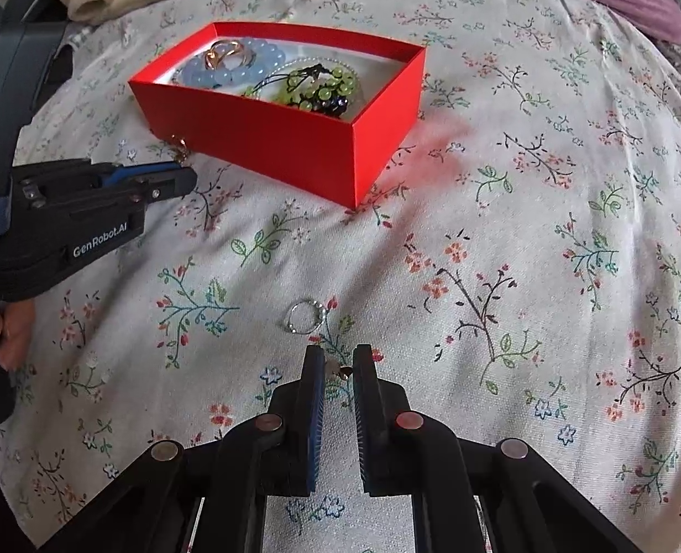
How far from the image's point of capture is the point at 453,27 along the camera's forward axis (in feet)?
0.829

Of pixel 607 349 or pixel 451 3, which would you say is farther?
pixel 451 3

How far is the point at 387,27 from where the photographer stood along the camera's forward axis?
0.860ft

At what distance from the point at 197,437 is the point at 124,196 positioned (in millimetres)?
114

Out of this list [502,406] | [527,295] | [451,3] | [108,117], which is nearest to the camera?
[502,406]

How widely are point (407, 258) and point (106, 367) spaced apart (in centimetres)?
16.2

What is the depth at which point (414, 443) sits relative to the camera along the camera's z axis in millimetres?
67

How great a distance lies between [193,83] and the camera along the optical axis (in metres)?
0.186

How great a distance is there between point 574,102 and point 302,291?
26.1cm

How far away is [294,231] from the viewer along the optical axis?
0.173m

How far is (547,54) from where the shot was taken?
0.748ft

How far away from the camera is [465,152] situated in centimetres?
18.7

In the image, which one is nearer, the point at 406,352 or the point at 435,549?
the point at 435,549

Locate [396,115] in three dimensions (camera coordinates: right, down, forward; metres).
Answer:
(0.030, -0.087, 0.168)

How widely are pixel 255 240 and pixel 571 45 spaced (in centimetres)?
36.4

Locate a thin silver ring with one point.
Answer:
[304, 319]

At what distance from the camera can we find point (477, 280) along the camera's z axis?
0.150 meters

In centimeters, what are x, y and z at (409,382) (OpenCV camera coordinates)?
(2.9, 4.4, 13.5)
